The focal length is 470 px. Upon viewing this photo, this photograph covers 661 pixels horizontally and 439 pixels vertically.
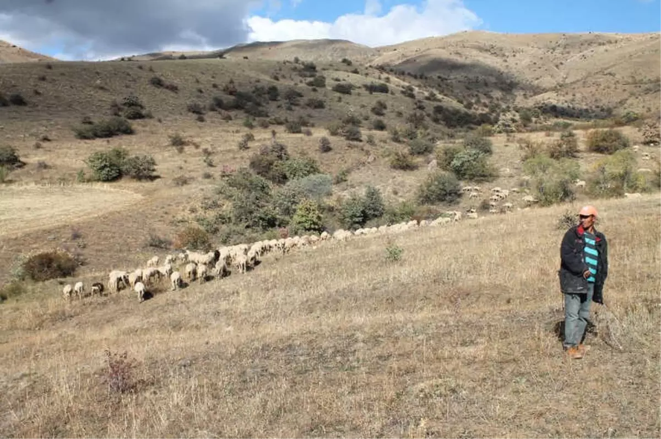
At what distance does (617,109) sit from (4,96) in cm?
7370

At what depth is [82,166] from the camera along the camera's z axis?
34.1 metres

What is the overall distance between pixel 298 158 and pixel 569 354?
30.2m

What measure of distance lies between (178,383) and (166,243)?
16639mm

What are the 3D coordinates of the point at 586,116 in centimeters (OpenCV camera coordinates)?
(3629, -1462, 6681)

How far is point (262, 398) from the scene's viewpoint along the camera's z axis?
5.91 m

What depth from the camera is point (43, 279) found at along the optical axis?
1730cm

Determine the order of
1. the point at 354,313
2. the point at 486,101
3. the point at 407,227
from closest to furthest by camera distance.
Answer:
the point at 354,313, the point at 407,227, the point at 486,101

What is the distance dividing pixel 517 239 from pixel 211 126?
3751 centimetres

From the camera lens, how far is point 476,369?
5988 mm

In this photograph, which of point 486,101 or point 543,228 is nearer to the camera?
point 543,228

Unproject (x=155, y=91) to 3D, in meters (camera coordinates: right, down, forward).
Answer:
(-19.64, -14.40, 52.84)

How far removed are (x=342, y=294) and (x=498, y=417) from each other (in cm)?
680

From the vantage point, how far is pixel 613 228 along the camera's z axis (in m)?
13.2

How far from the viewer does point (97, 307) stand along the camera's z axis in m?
14.3

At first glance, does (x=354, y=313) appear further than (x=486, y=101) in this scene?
No

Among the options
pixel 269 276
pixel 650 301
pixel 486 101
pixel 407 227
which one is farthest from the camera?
pixel 486 101

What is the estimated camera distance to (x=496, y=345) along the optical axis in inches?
261

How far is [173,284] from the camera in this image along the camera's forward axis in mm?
15039

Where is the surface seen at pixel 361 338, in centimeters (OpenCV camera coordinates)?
(52, 198, 784)

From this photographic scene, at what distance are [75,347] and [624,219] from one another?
15.1 m

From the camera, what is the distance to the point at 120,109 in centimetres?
4609

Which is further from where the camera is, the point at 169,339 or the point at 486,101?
the point at 486,101
